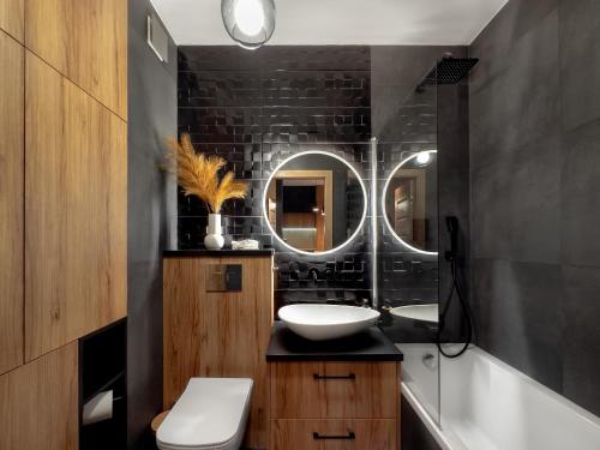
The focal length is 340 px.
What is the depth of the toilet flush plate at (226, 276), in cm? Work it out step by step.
Endpoints: (206, 278), (242, 278)
Actual span ≈ 22.4 cm
Apparent span = 242 − 206 = 36 px
Distance from the camera = focal length × actual span / apparent span = 340 × 22.4 / 36 = 211.6 cm
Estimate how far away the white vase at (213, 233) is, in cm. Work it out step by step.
Endpoints: (214, 213), (214, 250)
Actual span ≈ 23.5 cm
Apparent span = 250 − 213 = 37 px
Distance from the camera = focal length × actual span / apparent span = 340 × 23.5 / 37 = 215.9 cm
